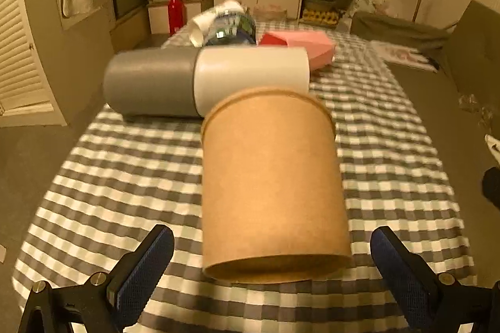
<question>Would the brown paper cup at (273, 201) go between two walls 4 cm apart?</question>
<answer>No.</answer>
